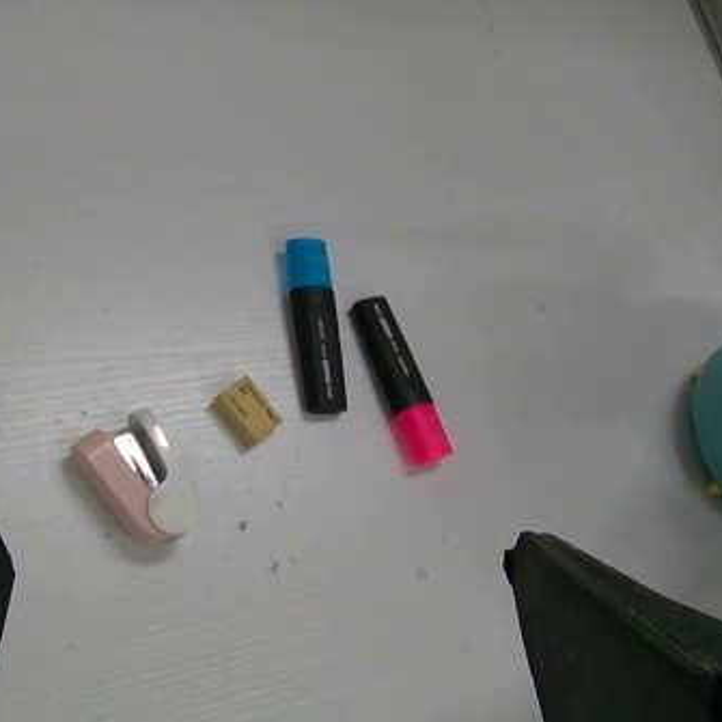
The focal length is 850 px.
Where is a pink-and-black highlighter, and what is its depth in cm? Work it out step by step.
Position in the image: (419, 425)
Opposite edges: (366, 298), (433, 464)
Size in pixels = √((433 − 366)² + (464 − 298)²) = 179 px
Physical size ≈ 10.6 cm
Depth = focal length × physical size ÷ size in pixels = 850 × 10.6 ÷ 179 = 50.3 cm
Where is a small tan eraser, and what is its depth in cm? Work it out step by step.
Position in the image: (240, 404)
Opposite edges: (228, 389), (266, 435)
Size in pixels = √((266 − 228)² + (435 − 389)²) = 60 px
Physical size ≈ 3.2 cm
Depth = focal length × physical size ÷ size in pixels = 850 × 3.2 ÷ 60 = 45.3 cm
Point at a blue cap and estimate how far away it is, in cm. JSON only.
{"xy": [309, 261], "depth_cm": 48.6}
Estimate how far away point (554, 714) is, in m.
0.130
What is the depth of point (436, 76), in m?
0.598
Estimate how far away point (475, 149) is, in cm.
59.3
